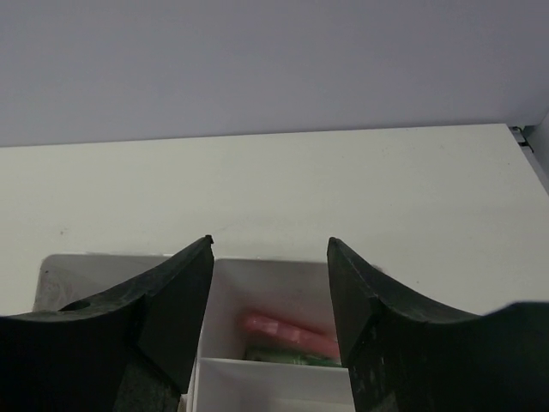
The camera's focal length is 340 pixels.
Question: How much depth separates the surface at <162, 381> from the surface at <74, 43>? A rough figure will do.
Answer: 26 cm

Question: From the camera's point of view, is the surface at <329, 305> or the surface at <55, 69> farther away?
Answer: The surface at <55, 69>

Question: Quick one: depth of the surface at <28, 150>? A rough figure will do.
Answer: 46 cm

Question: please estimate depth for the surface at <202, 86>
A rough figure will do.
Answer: 38 cm

